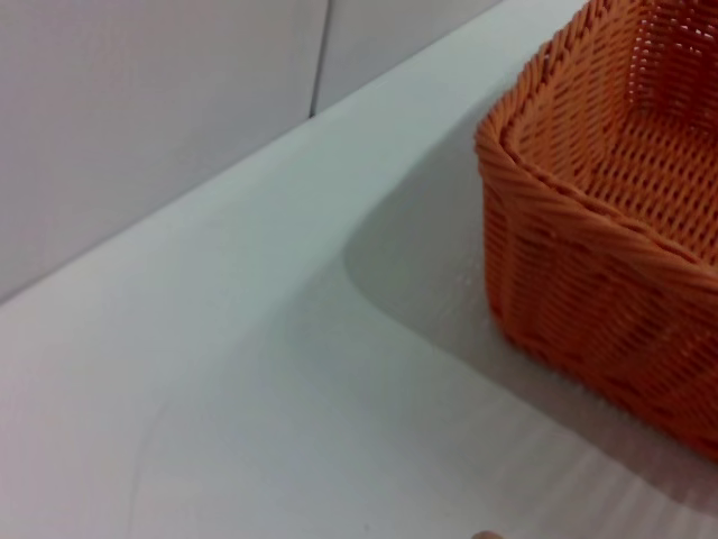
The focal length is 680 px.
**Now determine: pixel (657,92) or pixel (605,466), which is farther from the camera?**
Pixel (657,92).

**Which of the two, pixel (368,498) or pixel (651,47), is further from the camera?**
Pixel (651,47).

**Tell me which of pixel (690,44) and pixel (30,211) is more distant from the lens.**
Pixel (690,44).

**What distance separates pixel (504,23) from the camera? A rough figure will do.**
49 cm.

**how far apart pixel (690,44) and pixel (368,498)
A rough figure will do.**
32 cm.

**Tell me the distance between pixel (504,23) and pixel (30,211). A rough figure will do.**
36 cm.

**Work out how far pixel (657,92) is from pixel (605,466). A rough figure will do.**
25 cm.

